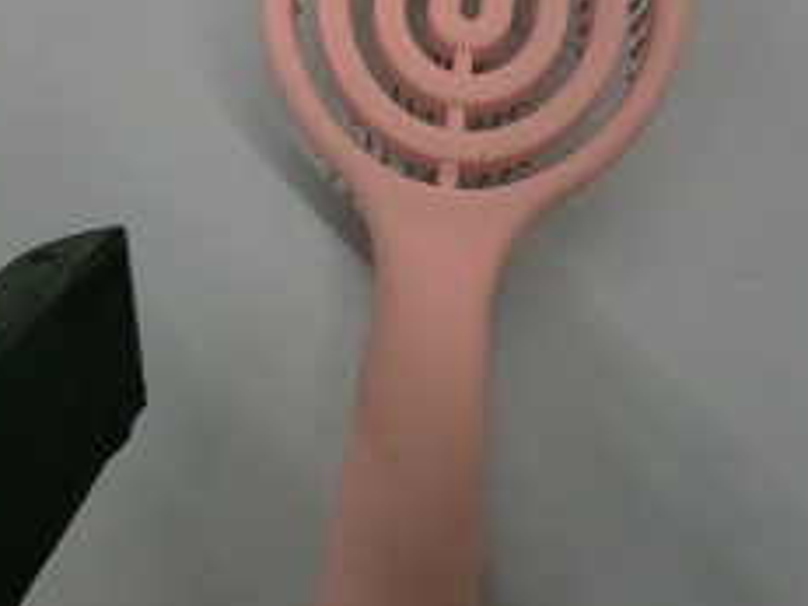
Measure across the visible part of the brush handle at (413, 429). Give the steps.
True span ~ 2.1 cm
Opposite edges: (356, 426), (485, 435)
Span in the image = sqrt((485 - 356)**2 + (435 - 426)**2) = 129 px
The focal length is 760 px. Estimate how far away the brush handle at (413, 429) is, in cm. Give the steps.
Distance = focal length * true span / span in the image = 760 * 2.1 / 129 = 12.4 cm
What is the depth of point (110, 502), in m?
0.140
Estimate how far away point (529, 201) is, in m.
0.129
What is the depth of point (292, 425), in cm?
14.5
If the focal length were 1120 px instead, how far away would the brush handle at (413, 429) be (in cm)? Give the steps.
Distance = focal length * true span / span in the image = 1120 * 2.1 / 129 = 18.2 cm
